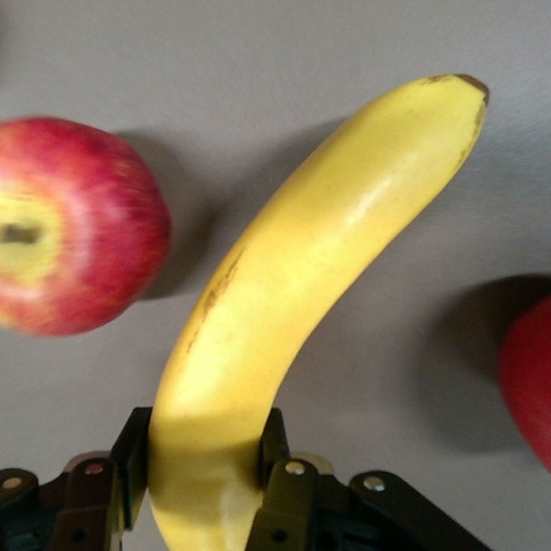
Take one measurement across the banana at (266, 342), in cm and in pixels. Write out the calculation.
Physical size ≈ 16.0 cm
Opposite edges: (160, 529), (416, 81)
Size in pixels = √((416 − 160)² + (529 − 81)²) = 516 px
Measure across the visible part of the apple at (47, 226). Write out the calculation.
Physical size ≈ 6.5 cm
Opposite edges: (47, 117), (47, 334)
Size in pixels = 334 − 117 = 217 px
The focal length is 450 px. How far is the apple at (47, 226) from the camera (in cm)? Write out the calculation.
Depth = focal length × physical size ÷ size in pixels = 450 × 6.5 ÷ 217 = 13.5 cm
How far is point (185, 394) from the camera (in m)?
0.132
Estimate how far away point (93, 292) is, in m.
0.131
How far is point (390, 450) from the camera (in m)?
0.201
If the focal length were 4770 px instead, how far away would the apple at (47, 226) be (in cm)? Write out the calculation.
Depth = focal length × physical size ÷ size in pixels = 4770 × 6.5 ÷ 217 = 142.9 cm
